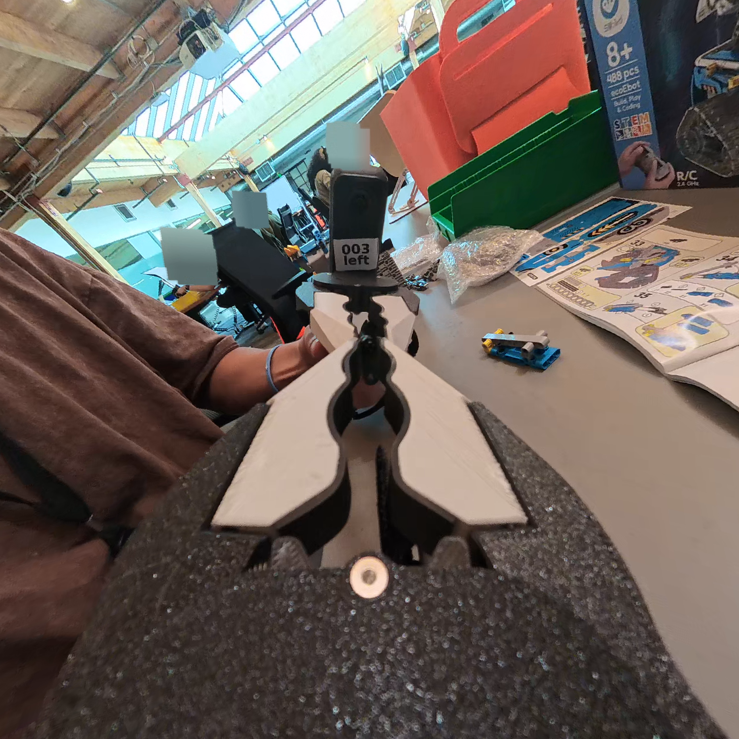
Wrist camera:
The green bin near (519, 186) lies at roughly 18.0 in from the camera.
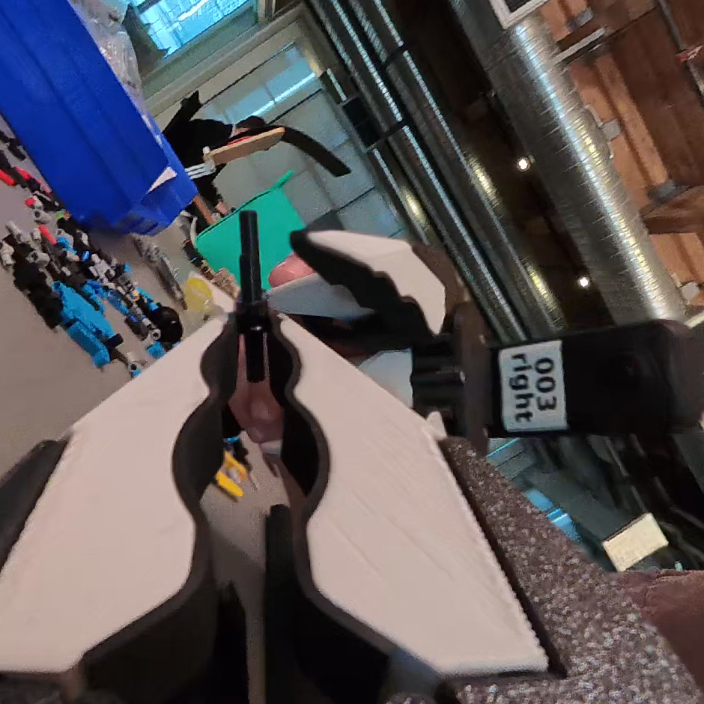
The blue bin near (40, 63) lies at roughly 18.9 in from the camera.
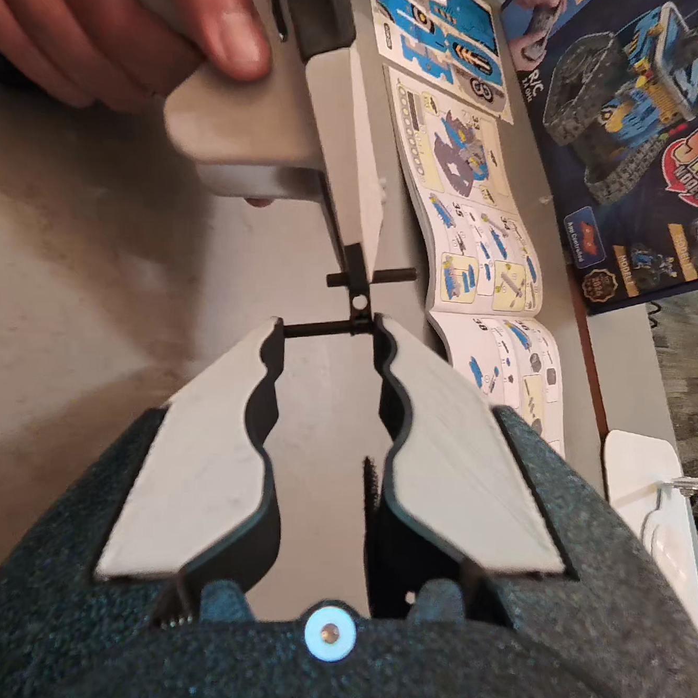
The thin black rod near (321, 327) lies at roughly 5.7 in from the camera.
